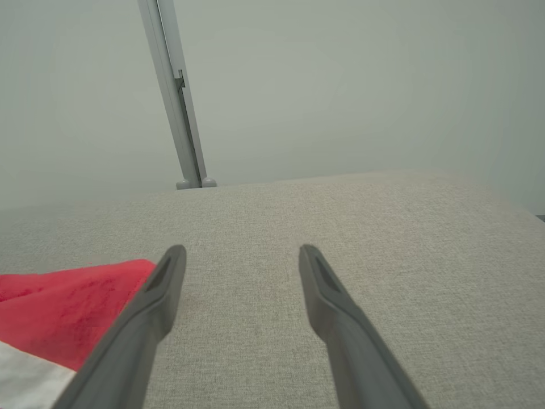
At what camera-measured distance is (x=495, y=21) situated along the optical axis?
61.6 cm

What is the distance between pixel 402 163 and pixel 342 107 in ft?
0.727

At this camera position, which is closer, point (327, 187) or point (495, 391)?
point (495, 391)

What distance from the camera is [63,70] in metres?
0.602

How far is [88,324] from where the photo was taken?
168mm

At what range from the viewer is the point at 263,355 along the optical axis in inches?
7.53

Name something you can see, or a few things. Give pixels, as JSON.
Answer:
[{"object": "garment", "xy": [16, 301]}]

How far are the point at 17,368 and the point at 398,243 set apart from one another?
327mm

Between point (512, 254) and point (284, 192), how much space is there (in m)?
0.256

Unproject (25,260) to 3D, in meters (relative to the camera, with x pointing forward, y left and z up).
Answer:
(0.284, 0.286, -0.064)

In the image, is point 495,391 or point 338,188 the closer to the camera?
point 495,391

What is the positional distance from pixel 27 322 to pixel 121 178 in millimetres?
664

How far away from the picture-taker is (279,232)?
31.4cm

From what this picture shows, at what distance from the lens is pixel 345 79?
657 mm

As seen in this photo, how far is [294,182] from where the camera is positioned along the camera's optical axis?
45.0 cm

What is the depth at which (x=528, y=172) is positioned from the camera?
0.798 meters

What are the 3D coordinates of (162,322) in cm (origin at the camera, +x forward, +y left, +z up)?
(7.4, 3.1, -3.4)

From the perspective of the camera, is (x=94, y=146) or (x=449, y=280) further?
(x=94, y=146)
